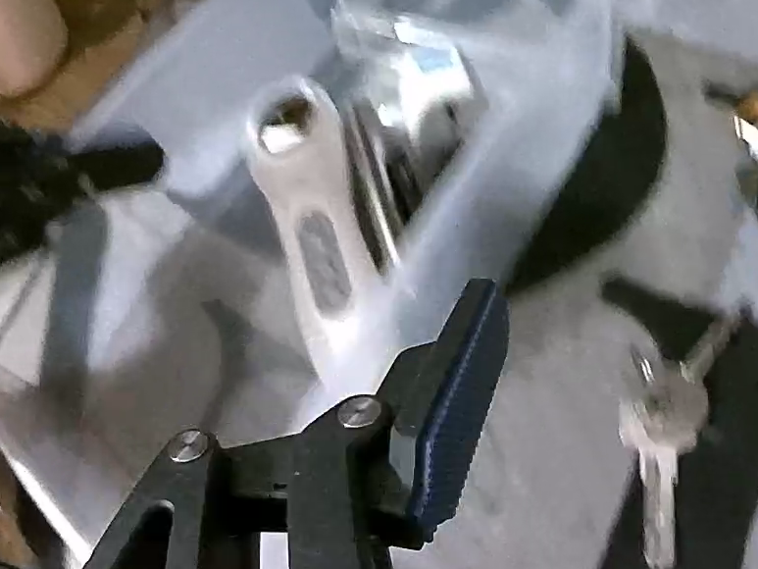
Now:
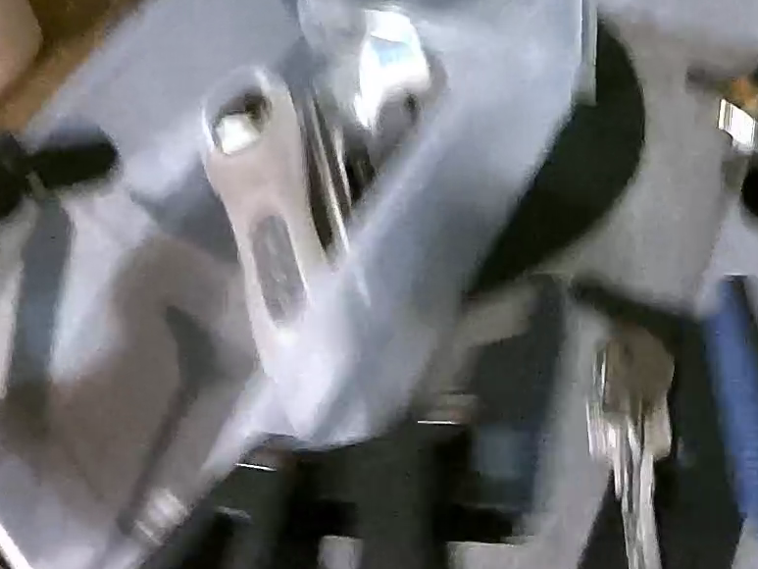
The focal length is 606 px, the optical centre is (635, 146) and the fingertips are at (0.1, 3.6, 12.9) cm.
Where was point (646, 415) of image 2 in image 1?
[667, 410]
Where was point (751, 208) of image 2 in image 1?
out of view
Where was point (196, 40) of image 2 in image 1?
[232, 46]
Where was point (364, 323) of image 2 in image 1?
[410, 317]
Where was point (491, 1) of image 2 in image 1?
[518, 16]
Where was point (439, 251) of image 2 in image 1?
[479, 250]
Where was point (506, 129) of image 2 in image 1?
[539, 139]
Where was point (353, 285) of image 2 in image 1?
[400, 282]
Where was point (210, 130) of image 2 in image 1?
[256, 134]
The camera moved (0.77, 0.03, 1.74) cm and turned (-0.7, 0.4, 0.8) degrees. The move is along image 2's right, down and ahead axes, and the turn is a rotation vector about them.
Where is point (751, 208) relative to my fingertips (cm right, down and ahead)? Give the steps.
Match in image 1: out of view, so can't triangulate
Estimated depth ≈ 22.0 cm
Right of the camera = (x - centre x) · depth / focal length = (751 - 635) · 22.0 / 606 = 4.2 cm
Down from the camera = (y - centre y) · depth / focal length = (208 - 146) · 22.0 / 606 = 2.3 cm
From the fingertips = (right, down, depth) - fingertips = (4.2, 2.3, 22.0) - (0.1, 3.6, 12.9) = (4.1, -1.3, 9.1) cm
If I closed now, would that point be between the fingertips? no
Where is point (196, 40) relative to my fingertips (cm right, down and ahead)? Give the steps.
Match in image 1: (232, 46)
Lens distortion: too large to triangulate
Estimated depth ≈ 20.6 cm
Right of the camera ≈ -18.8 cm
Down from the camera ≈ -4.5 cm
From the fingertips = (right, down, depth) - fingertips = (-18.8, -4.5, 20.6) - (0.1, 3.6, 12.9) = (-18.9, -8.1, 7.7) cm
If I closed now, would that point be between the fingertips? no
